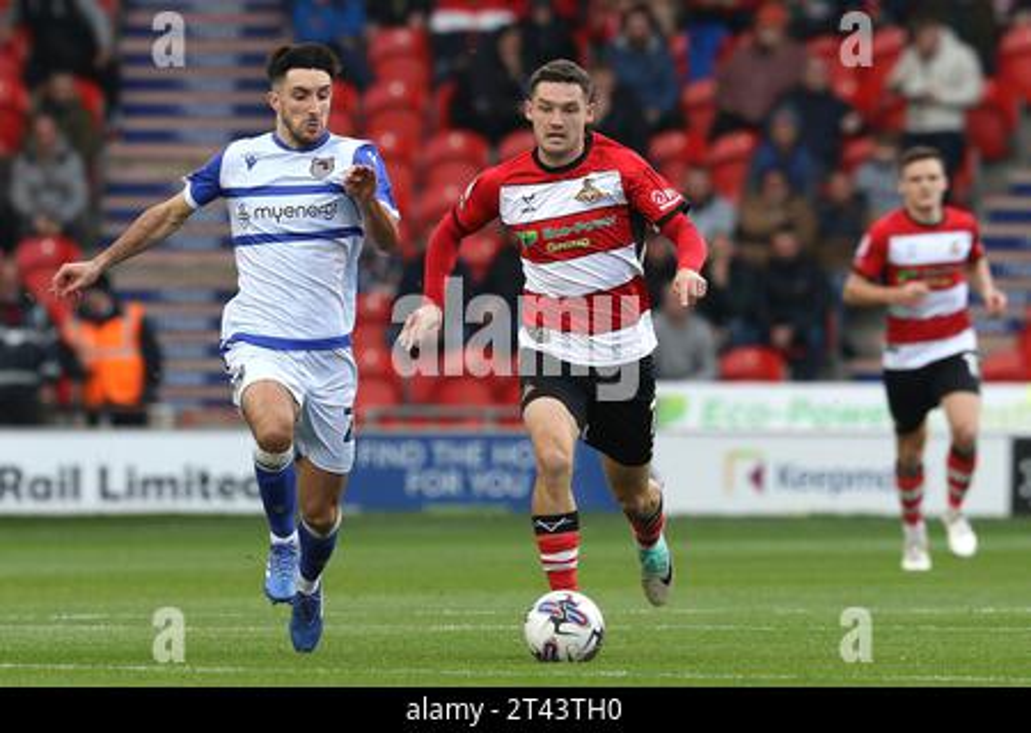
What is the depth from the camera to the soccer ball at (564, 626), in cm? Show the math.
Edges: (523, 626), (605, 626)
Real size across the view ~ 34.1 cm
Size in pixels = 605 - 523 = 82 px
Focal length ~ 2780 px
Distance from the camera = focal length * real size / size in pixels = 2780 * 34.1 / 82 = 1156.1 cm
